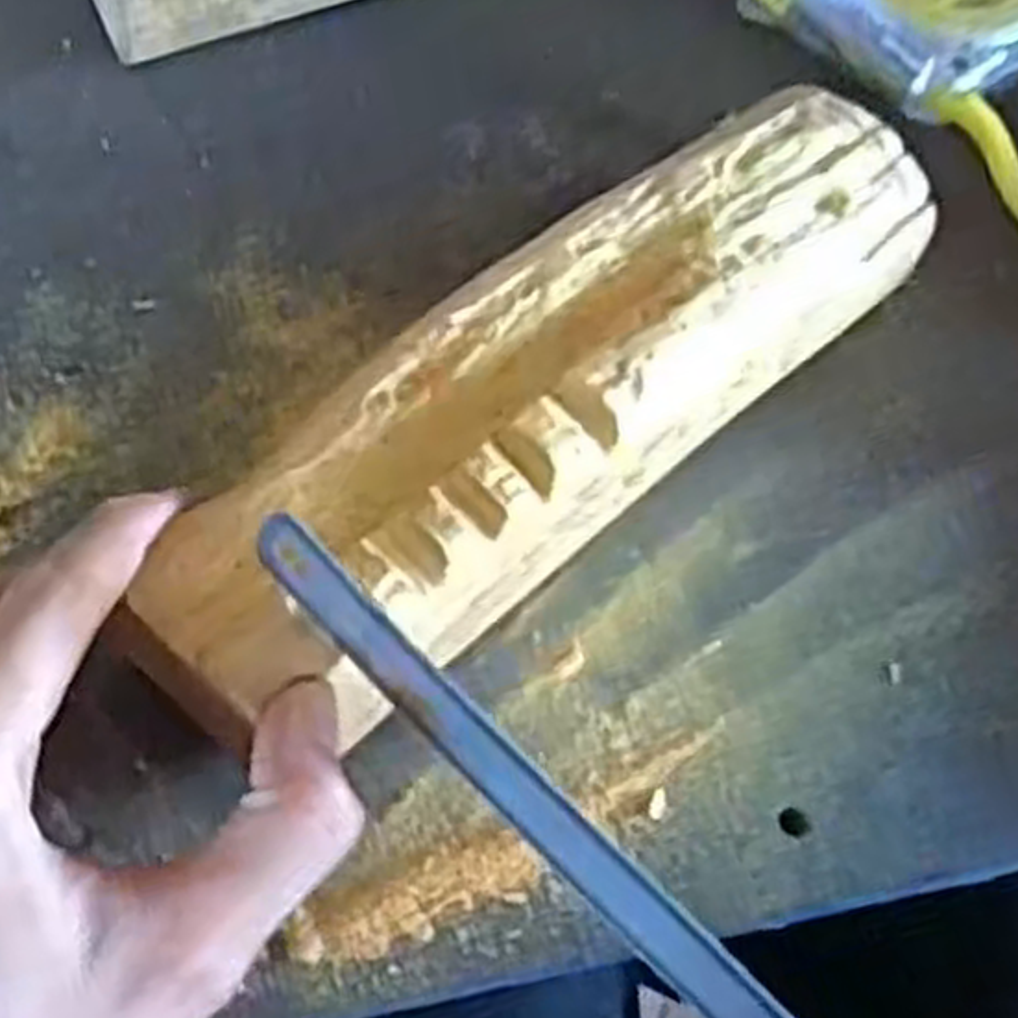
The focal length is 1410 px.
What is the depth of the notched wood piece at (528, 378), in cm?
31.3
